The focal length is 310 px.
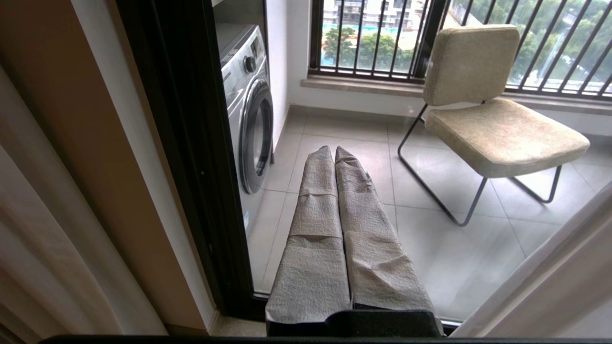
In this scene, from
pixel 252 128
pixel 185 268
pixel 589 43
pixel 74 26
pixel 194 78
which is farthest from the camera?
pixel 589 43

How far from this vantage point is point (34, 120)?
0.492m

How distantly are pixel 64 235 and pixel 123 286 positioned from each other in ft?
0.765

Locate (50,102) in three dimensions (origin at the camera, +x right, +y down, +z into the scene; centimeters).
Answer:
(-40.2, -12.6, 47.7)

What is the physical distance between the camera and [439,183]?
170.5cm

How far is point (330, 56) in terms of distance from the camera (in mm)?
1985

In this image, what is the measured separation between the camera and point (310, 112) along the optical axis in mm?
2150

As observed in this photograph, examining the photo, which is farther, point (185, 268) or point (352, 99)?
point (352, 99)

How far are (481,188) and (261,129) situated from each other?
0.996 meters

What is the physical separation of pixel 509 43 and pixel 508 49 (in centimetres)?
3.0

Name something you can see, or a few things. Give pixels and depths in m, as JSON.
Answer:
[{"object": "whole chair", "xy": [497, 124], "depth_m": 1.489}]

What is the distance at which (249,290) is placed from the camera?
42.43 inches

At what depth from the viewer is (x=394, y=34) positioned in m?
1.837

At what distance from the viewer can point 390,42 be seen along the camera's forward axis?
1.871 metres

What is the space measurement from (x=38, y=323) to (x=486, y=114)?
1855mm

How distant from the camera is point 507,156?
128.1 cm

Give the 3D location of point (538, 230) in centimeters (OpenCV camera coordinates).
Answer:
(109.9, 22.6, 149.4)
